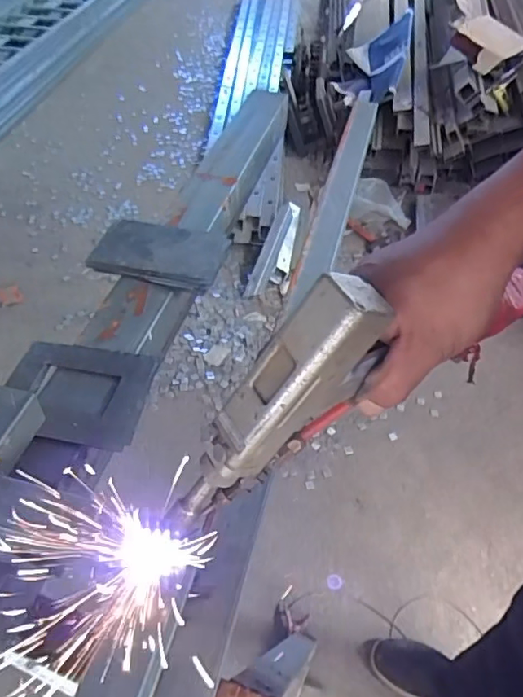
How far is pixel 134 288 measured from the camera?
68.8cm

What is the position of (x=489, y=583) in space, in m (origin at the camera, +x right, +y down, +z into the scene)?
(0.521, 0.537, 1.215)

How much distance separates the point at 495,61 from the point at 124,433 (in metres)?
2.238

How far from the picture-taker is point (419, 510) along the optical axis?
1309 millimetres

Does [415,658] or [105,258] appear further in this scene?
[415,658]

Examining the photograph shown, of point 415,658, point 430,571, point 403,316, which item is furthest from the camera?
point 430,571

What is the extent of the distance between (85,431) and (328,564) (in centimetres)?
86.2

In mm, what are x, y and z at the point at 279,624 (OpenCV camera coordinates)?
(39, 611, 1173)

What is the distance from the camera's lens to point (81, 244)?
6.412 feet

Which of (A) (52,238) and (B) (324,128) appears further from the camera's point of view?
(B) (324,128)

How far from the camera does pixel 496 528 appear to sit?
1.351 meters

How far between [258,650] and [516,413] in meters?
0.945

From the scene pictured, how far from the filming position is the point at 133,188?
88.69 inches

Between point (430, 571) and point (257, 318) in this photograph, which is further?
point (257, 318)

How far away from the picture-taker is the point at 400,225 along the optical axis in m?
2.112

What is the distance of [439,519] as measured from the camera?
1.312m

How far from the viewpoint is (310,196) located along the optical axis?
2.225 m

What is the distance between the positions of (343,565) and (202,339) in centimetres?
81.0

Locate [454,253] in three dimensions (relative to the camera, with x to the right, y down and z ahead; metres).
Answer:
(0.101, -0.050, 0.277)

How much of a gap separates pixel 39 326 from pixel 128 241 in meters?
1.158

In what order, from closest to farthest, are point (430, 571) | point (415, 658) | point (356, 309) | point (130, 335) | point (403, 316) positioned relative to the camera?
point (356, 309) < point (403, 316) < point (130, 335) < point (415, 658) < point (430, 571)

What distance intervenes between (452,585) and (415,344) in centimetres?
112.0

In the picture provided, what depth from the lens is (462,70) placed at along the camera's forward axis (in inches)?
83.60
